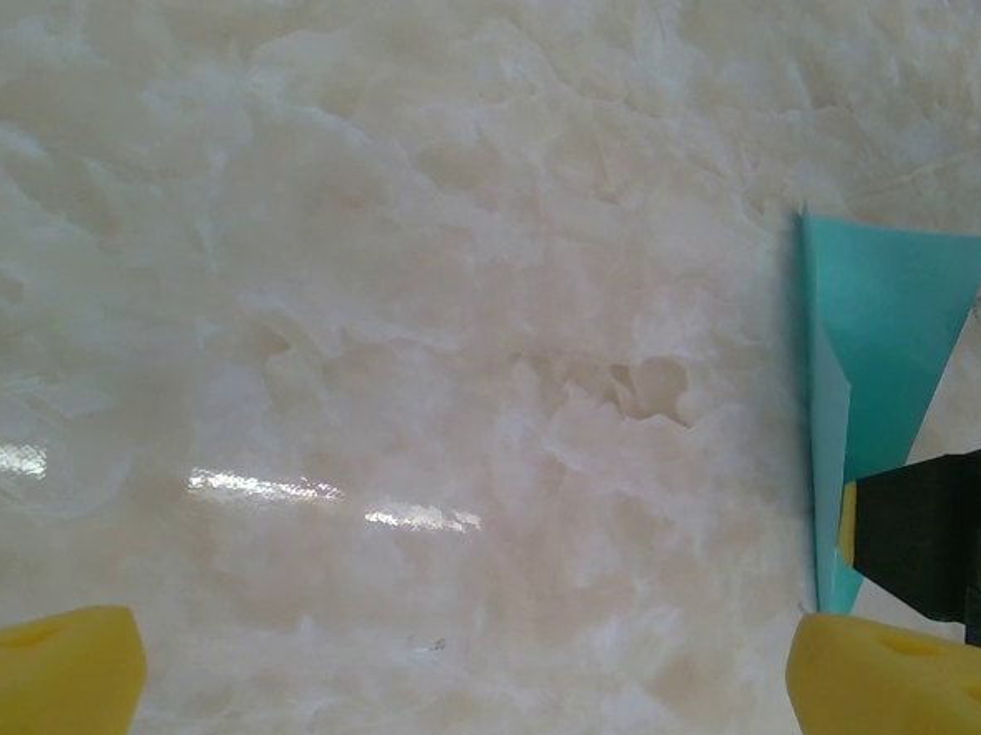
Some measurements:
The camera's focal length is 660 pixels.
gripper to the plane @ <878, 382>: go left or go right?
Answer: Right
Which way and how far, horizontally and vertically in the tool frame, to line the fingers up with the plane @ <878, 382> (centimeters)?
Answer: Right 19.5 centimeters, down 5.3 centimeters
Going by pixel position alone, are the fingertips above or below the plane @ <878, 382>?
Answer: Below
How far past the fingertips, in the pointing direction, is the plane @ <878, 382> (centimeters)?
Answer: 21.2 centimeters
